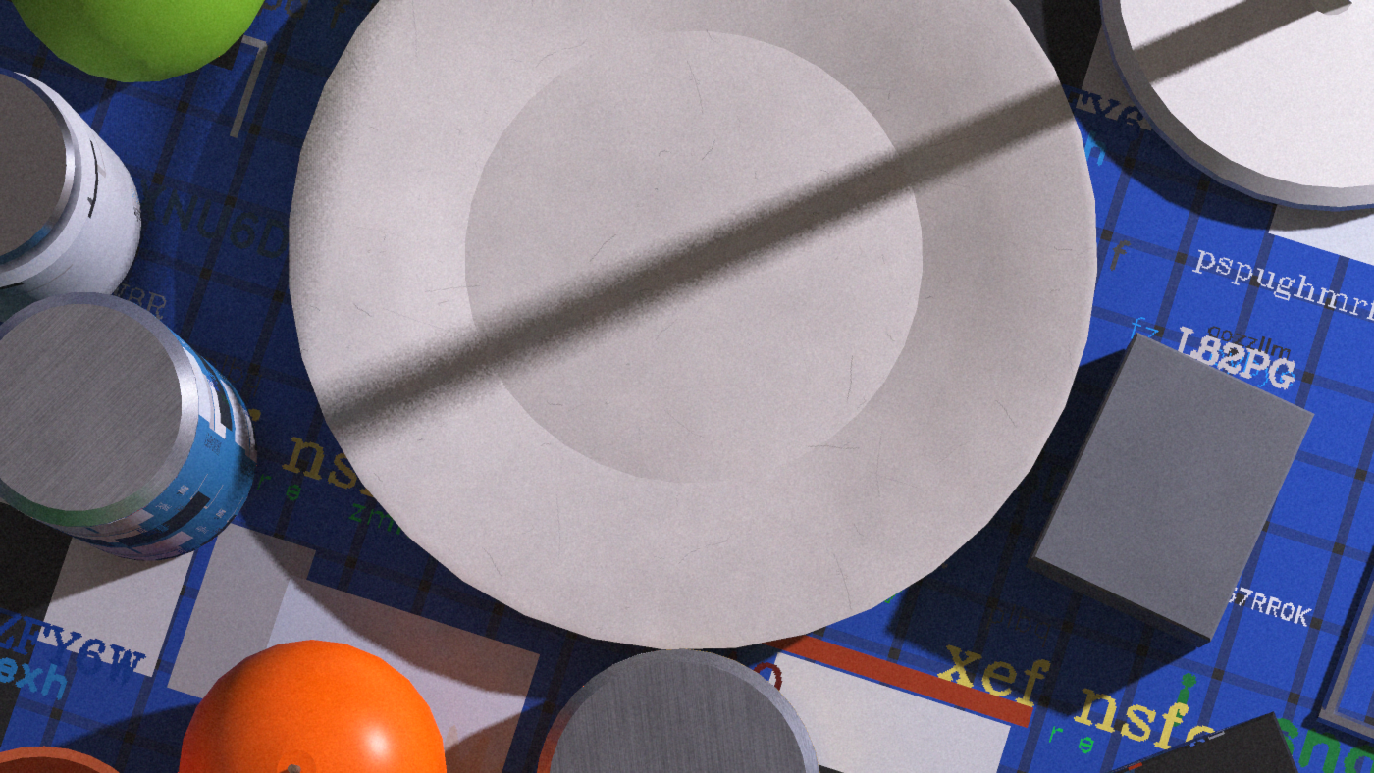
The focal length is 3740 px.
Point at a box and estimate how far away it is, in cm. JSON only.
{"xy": [1170, 490], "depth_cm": 111.3}
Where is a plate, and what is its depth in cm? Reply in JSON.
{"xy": [692, 295], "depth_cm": 115.5}
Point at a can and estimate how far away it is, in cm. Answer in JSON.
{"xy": [119, 429], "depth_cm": 103.5}
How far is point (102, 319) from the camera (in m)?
1.040
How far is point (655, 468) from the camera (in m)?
1.148
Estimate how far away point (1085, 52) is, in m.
1.165
